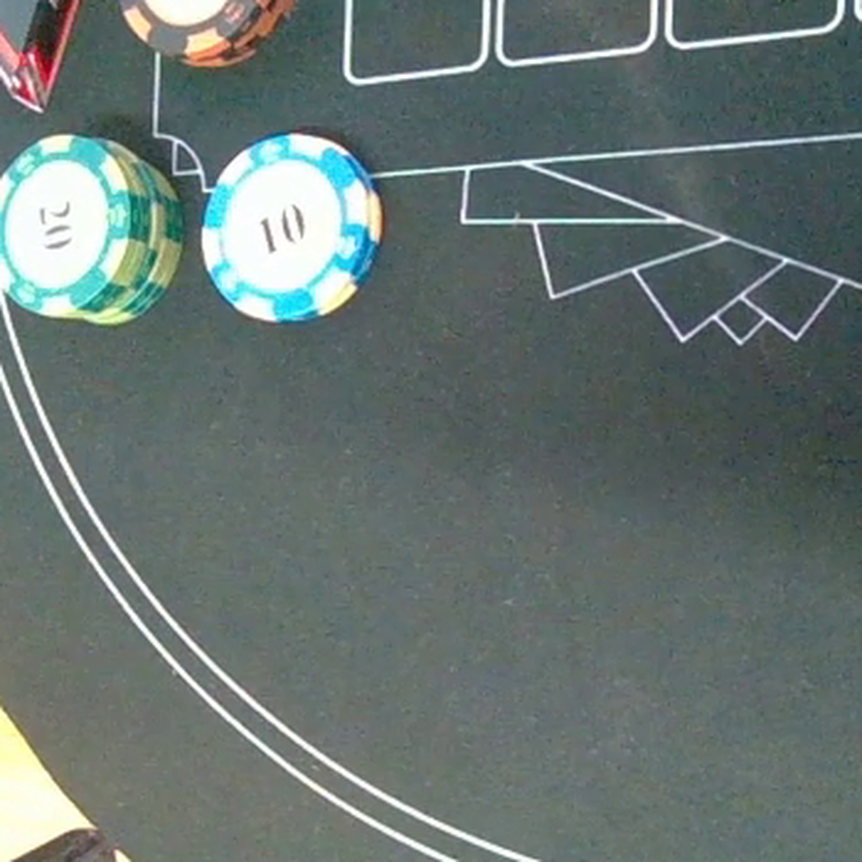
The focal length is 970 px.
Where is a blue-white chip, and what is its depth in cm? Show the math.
Pixel: (294, 220)
Edges: (261, 319), (321, 139)
Span in the image = √((321 - 261)² + (319 - 139)²) = 190 px
Real span ≈ 4.0 cm
Depth = focal length × real span / span in the image = 970 × 4.0 / 190 = 20.4 cm
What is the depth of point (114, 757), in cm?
23.0
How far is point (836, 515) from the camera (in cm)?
18.1
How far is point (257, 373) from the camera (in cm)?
21.7
